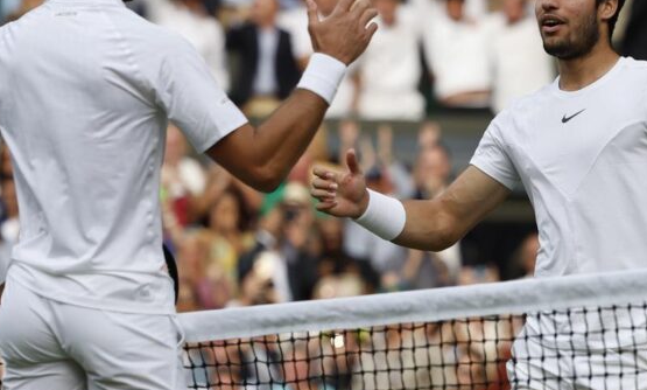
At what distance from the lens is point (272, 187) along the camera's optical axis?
5.74m

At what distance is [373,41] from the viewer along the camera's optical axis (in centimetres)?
1761

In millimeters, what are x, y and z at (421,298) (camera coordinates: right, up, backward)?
(335, -353, -6547)

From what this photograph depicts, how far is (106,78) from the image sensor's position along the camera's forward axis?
5590 millimetres

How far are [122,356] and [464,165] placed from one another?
40.4ft

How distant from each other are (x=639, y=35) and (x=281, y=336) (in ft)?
22.7

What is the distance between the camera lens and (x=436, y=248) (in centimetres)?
709

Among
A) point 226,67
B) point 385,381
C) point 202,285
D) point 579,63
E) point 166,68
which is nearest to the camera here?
point 166,68

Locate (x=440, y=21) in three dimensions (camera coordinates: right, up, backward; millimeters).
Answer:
(1108, 1645, -18204)

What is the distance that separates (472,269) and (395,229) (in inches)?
374

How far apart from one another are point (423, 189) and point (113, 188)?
10.3 metres

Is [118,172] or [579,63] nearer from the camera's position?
[118,172]

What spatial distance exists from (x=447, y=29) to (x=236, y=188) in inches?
149

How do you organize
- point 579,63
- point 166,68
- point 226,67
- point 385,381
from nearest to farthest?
1. point 166,68
2. point 579,63
3. point 385,381
4. point 226,67

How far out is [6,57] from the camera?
5.77 meters

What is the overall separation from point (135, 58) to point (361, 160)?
11.3 m

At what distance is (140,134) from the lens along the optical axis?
5664mm

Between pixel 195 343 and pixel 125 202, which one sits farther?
pixel 195 343

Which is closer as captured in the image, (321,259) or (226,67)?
(321,259)

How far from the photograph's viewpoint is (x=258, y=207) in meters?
15.6

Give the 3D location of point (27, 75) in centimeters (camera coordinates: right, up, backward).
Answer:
(-88, 36, -572)

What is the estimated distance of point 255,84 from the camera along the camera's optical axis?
1800 centimetres

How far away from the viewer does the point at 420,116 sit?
18.4 meters
